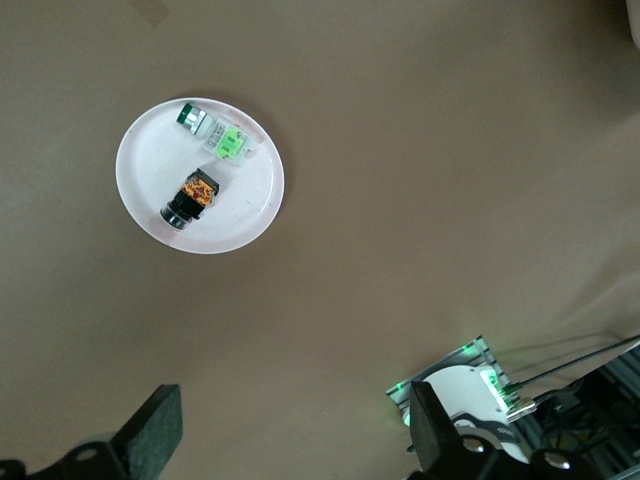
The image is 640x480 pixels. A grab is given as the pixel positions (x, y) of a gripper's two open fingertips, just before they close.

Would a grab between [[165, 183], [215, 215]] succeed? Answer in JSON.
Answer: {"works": true}

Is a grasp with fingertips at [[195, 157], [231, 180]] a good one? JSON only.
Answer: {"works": false, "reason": "slips"}

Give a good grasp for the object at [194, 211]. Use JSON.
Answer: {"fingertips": [[171, 182], [212, 213]]}

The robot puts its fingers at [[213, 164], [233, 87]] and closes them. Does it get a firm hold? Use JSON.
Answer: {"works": true}

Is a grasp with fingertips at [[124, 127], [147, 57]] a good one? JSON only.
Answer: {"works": false, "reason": "finger_hits_object"}

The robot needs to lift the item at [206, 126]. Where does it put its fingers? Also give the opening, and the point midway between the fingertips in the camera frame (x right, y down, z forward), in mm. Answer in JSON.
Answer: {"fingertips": [[110, 148], [141, 158]], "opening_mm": 32, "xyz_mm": [-217, -100, 424]}

